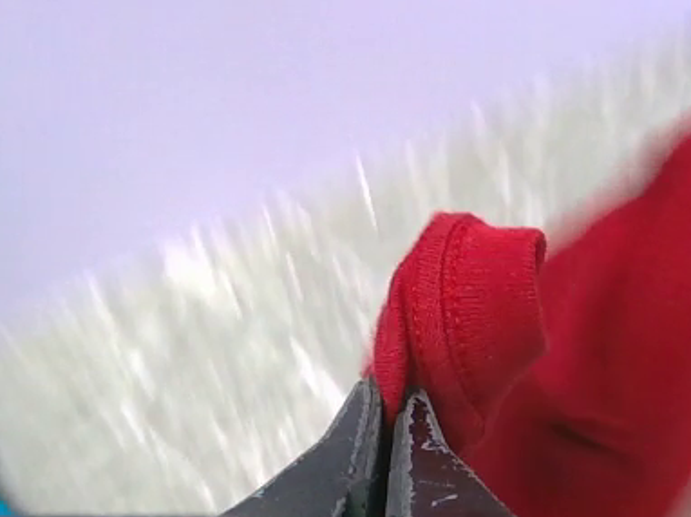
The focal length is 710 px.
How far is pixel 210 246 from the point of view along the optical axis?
68.6 centimetres

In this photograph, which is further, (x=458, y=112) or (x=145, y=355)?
(x=458, y=112)

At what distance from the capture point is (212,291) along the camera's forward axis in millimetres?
650

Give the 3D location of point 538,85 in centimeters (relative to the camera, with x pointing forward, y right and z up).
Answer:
(81.3, 22.2, 19.8)

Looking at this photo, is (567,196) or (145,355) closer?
(145,355)

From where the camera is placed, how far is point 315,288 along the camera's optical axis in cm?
64.1

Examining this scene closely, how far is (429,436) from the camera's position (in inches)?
4.26

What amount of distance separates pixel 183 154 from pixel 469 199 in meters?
0.270

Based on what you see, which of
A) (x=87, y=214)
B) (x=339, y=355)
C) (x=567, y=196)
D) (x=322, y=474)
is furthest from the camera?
(x=567, y=196)

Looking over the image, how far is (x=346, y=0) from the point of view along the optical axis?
2.102 feet

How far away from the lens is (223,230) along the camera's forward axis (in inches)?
27.56

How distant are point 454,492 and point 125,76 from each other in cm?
56.2

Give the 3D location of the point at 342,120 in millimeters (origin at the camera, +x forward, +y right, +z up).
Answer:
(719, -1, 136)

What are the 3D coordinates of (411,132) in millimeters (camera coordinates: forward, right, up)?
(773, 72, 134)

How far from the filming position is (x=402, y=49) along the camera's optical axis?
2.306 ft

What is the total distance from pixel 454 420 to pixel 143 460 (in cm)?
45.8

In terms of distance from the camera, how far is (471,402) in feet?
0.452

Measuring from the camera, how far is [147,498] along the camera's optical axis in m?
0.523

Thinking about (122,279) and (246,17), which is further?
(122,279)

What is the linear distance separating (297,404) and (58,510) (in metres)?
0.188

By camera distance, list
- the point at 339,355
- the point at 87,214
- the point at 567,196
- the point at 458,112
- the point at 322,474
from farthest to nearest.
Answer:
the point at 458,112, the point at 567,196, the point at 87,214, the point at 339,355, the point at 322,474

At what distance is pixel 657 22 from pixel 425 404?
886 millimetres

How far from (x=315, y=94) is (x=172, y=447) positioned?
34.4 centimetres
